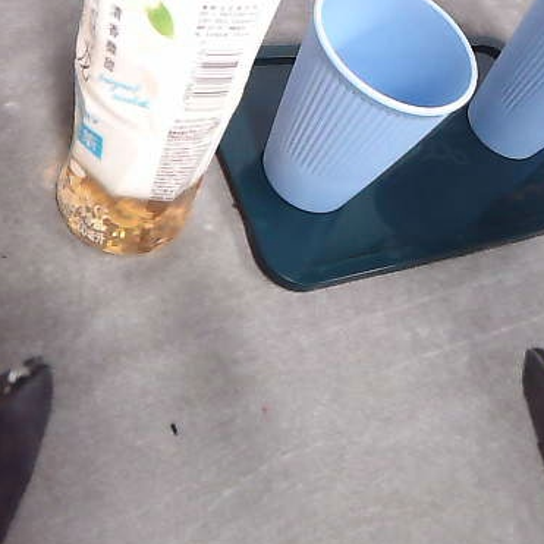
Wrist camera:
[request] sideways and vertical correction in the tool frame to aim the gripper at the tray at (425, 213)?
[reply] 8.6 centimetres to the right; 7.8 centimetres down
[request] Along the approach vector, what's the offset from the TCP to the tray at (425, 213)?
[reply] 29.0 centimetres
